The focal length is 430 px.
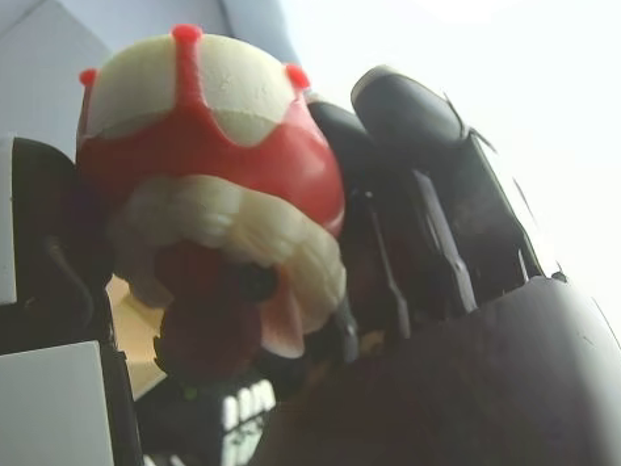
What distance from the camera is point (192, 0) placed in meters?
0.377

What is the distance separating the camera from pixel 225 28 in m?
0.426

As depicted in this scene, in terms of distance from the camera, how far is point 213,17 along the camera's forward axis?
1.338ft

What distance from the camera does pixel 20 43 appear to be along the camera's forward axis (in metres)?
0.275
